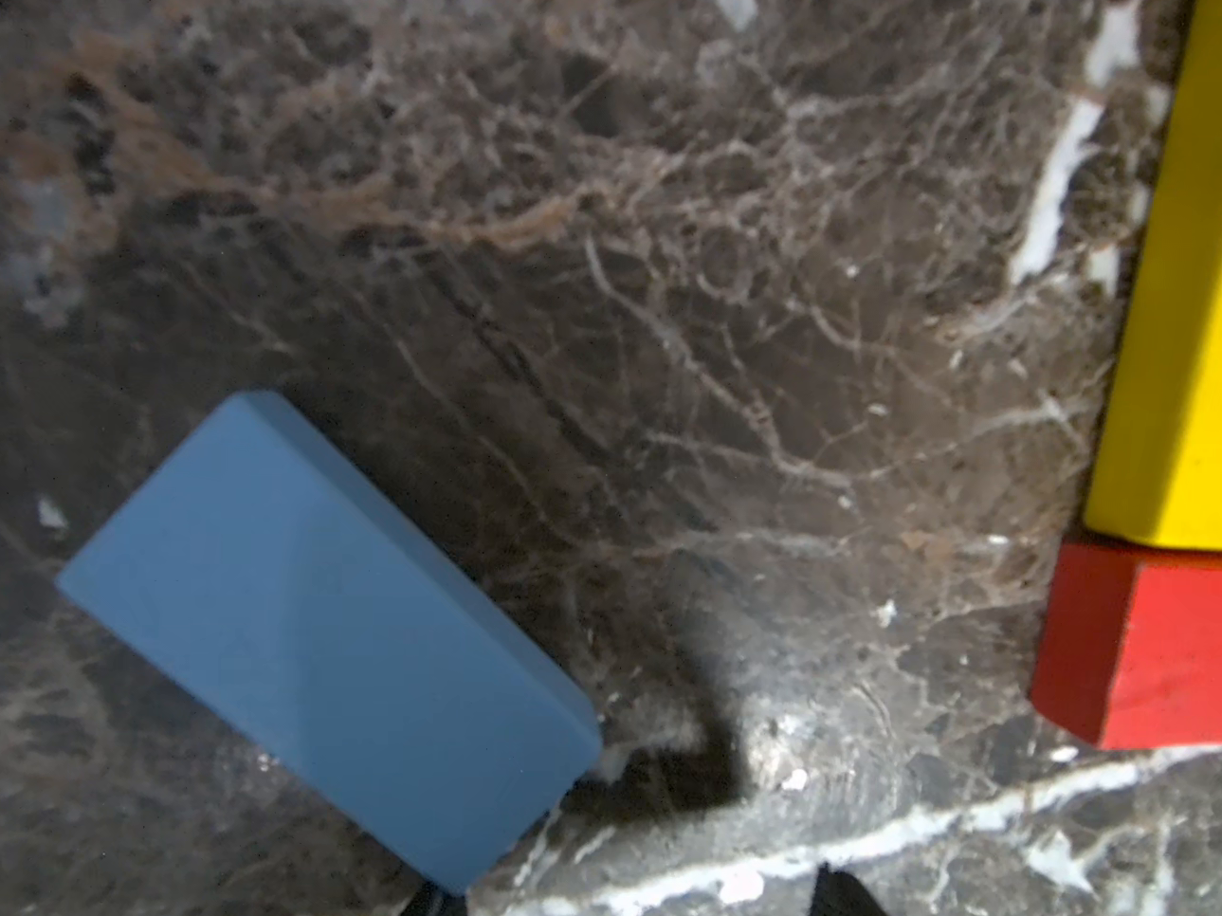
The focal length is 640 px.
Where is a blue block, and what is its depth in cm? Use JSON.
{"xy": [257, 570], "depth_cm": 7.3}
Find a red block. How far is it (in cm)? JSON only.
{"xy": [1192, 645], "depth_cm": 10.1}
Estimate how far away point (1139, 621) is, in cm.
9.9
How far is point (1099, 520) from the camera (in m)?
0.11
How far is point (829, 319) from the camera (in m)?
0.10
